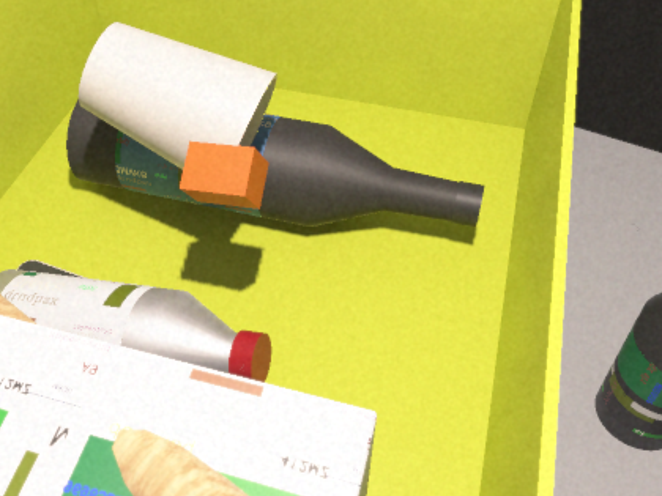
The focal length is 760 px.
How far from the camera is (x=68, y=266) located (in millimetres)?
538

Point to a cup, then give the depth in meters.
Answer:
(172, 92), 0.442 meters

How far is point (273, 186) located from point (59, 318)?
0.584 ft

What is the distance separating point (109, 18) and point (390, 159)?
290 mm

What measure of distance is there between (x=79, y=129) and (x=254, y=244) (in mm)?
154

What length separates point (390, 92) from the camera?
661 millimetres

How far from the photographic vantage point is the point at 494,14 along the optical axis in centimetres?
58.6

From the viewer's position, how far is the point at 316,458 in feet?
0.760

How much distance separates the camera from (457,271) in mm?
547

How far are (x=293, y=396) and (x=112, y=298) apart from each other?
202 millimetres

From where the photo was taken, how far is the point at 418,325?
0.515 m

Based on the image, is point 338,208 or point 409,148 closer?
point 338,208

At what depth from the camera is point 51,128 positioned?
63.4 centimetres

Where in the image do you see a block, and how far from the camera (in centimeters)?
(224, 173), 41.4 centimeters

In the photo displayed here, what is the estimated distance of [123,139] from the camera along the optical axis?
21.12 inches

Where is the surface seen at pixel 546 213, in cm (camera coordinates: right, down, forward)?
(10.9, -1.8, 39.4)

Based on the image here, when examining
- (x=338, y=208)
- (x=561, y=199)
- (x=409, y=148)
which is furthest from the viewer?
(x=409, y=148)

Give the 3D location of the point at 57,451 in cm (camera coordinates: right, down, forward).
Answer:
(-8.5, 6.3, 23.2)

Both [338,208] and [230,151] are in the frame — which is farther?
[338,208]
